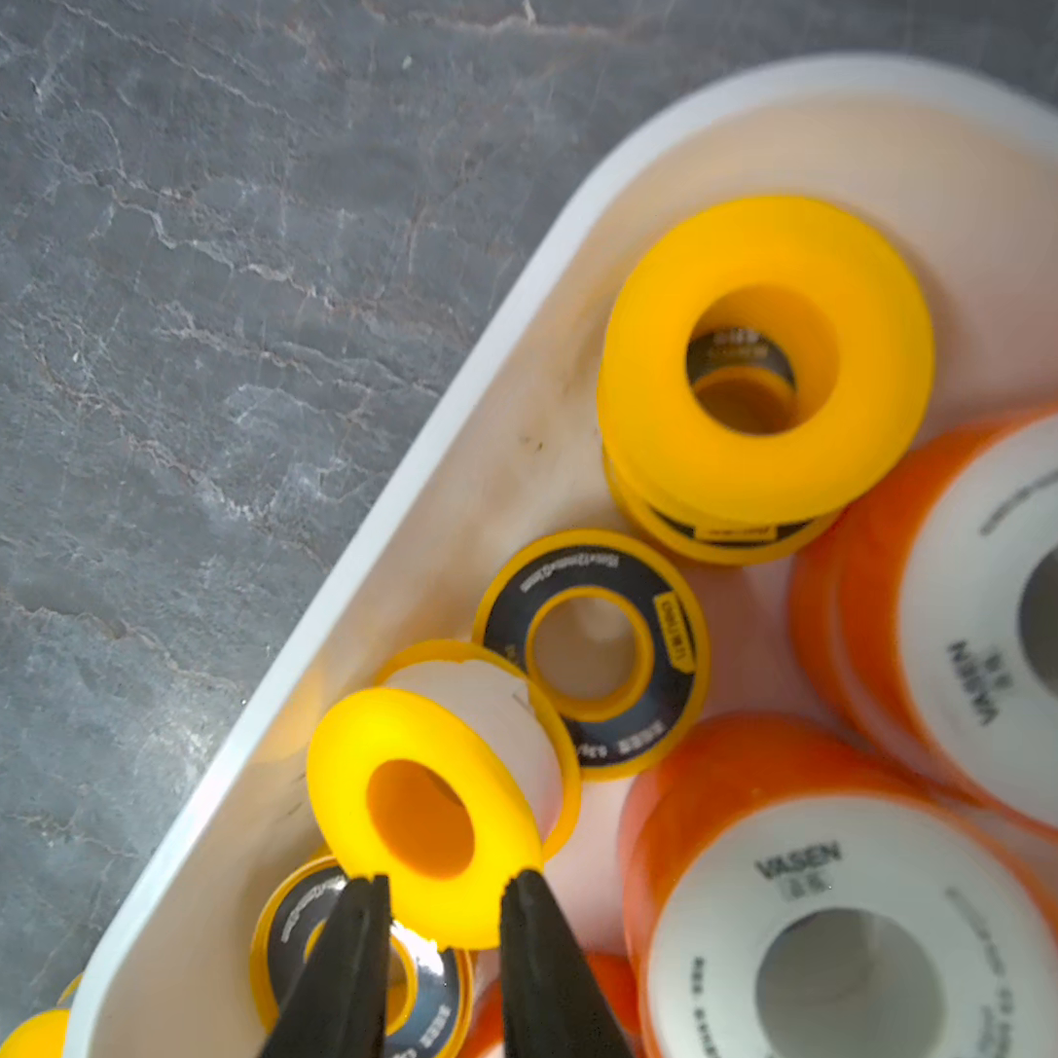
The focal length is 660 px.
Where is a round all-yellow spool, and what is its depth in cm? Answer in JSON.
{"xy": [439, 756], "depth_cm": 12.7}
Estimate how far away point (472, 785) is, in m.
0.13
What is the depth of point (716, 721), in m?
0.15
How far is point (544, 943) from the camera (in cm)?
7.7
